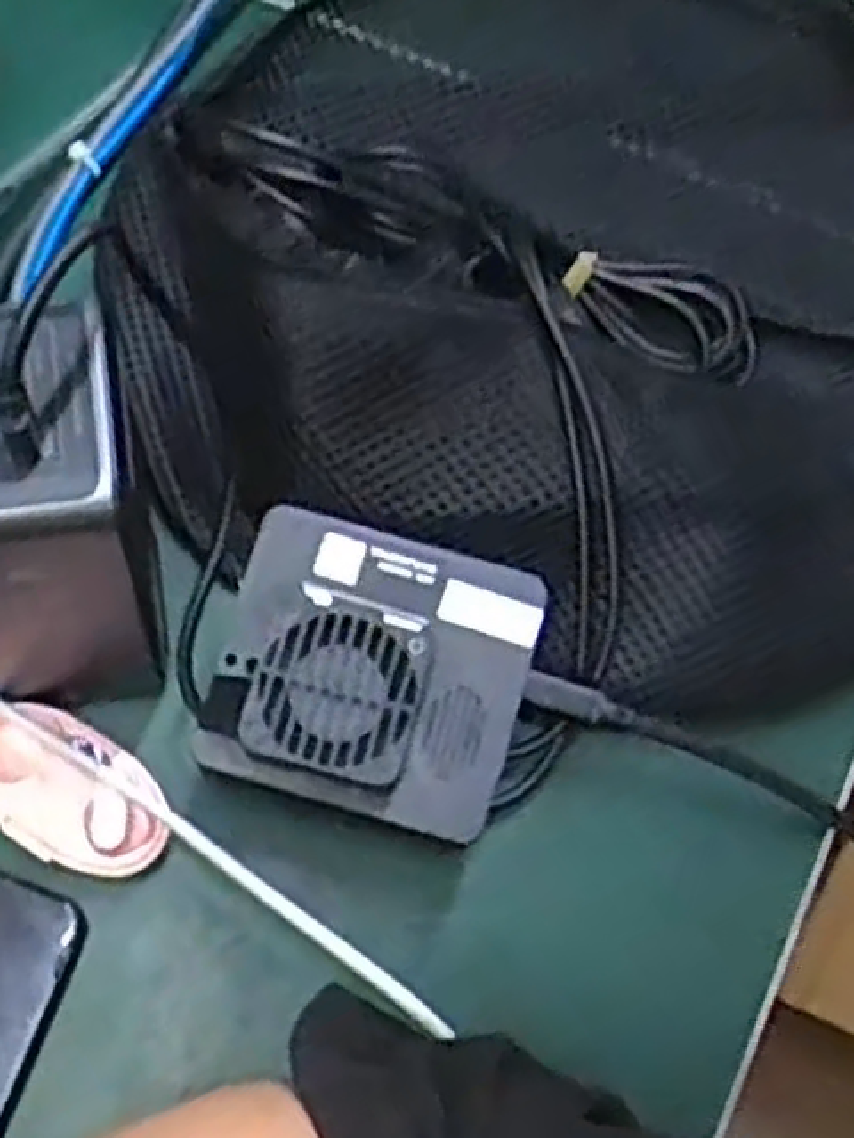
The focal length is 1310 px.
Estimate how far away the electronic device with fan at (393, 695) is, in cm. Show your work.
Edge pixels: (229, 625), (518, 713)
Physical span: about 7.6 cm
Apparent span = sqrt((518 - 229)^2 + (713 - 625)^2) = 302 px
Distance from the camera = focal length * physical span / apparent span = 1310 * 7.6 / 302 = 33.0 cm
